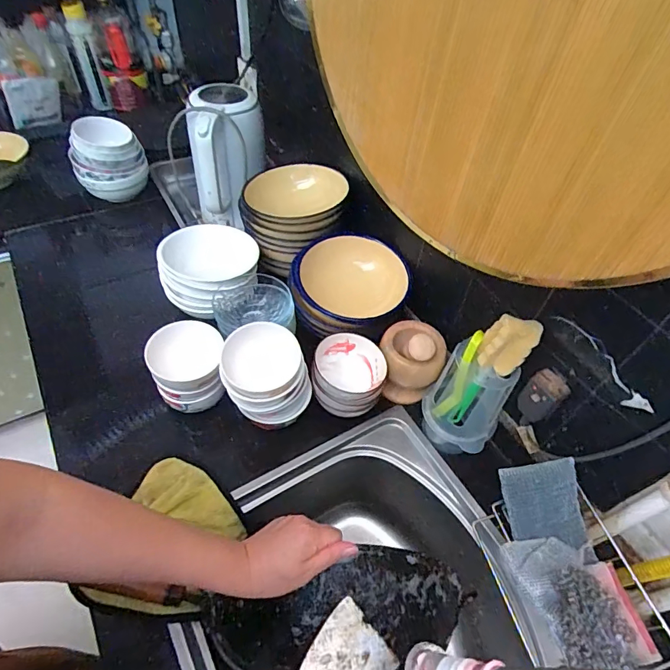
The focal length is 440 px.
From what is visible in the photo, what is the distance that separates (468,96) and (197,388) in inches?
19.37

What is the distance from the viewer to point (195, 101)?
79.2cm

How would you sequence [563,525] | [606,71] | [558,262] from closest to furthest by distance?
1. [606,71]
2. [558,262]
3. [563,525]

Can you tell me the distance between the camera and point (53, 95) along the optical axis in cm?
107.0

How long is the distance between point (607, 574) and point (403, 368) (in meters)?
0.339

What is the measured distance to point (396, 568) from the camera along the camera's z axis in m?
0.466

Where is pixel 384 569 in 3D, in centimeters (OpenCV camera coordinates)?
(5.2, 24.7, 46.3)

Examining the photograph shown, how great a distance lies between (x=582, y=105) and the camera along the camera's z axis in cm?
31.1

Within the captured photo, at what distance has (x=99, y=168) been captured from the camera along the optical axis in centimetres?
92.2

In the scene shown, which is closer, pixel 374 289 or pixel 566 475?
pixel 566 475

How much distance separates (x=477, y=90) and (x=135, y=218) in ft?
2.939

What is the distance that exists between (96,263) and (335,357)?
75.7 centimetres

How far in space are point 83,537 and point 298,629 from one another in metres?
0.232

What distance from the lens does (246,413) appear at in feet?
2.014

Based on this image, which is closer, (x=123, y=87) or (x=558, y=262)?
(x=558, y=262)

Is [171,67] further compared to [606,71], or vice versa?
[171,67]

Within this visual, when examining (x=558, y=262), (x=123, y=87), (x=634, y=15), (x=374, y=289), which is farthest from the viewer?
(x=123, y=87)

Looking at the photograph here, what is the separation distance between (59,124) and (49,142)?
56 mm

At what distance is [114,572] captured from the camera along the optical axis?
35.8 centimetres

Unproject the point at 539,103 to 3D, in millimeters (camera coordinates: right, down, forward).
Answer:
(155, -176, 329)

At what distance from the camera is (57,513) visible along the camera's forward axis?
0.336 meters

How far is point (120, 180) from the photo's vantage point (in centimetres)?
94.9

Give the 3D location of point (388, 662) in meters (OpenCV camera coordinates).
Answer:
(0.051, 0.310, 0.415)
